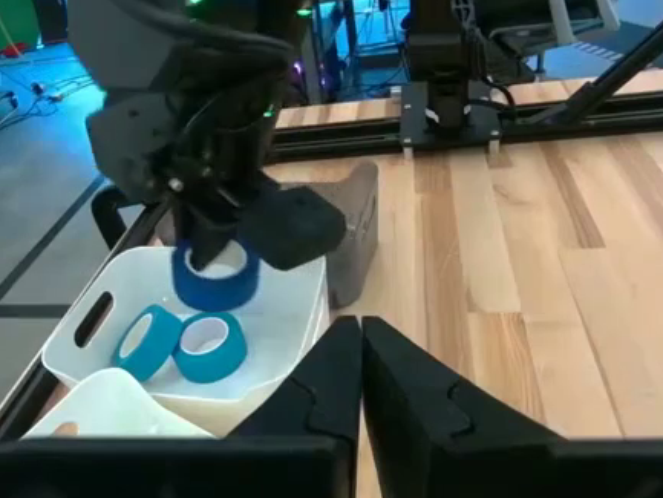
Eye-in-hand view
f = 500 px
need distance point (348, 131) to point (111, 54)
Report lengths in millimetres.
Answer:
518mm
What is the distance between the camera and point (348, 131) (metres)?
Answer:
0.705m
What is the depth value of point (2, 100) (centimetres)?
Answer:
368.3cm
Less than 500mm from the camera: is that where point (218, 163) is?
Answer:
yes
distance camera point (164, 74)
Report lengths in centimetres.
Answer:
20.8cm
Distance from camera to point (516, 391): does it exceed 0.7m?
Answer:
no
